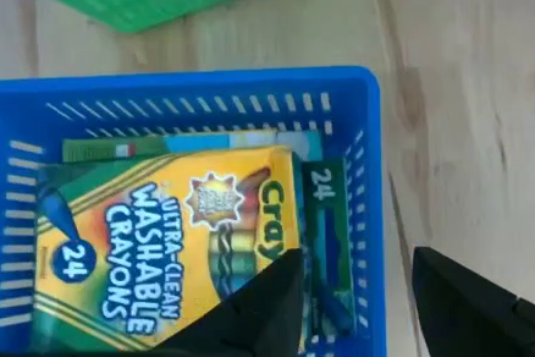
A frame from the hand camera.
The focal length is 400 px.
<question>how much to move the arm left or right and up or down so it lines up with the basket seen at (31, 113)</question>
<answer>12.8 cm left / 3.4 cm up</answer>
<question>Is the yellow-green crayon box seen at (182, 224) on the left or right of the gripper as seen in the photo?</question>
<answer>left</answer>
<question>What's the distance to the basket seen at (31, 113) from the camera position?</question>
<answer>15.7 cm</answer>
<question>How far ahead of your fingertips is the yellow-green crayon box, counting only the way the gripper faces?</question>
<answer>4.3 cm</answer>
